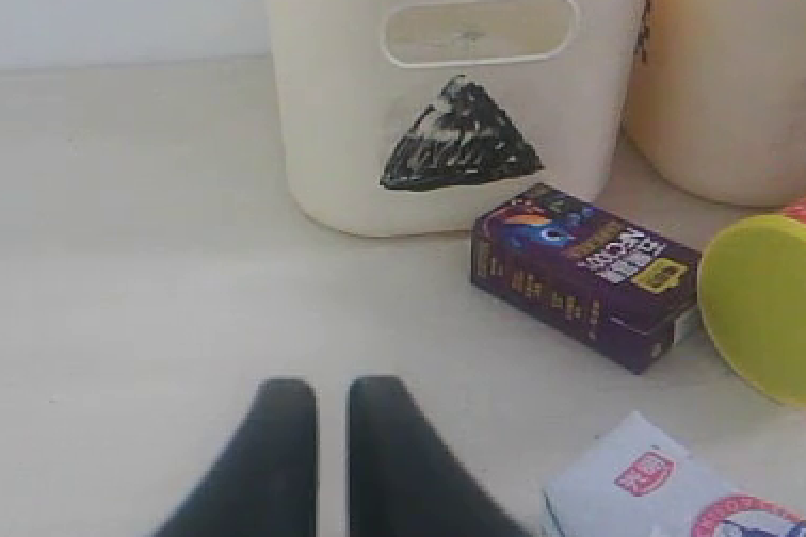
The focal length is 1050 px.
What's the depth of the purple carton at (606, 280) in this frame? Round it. 40 cm
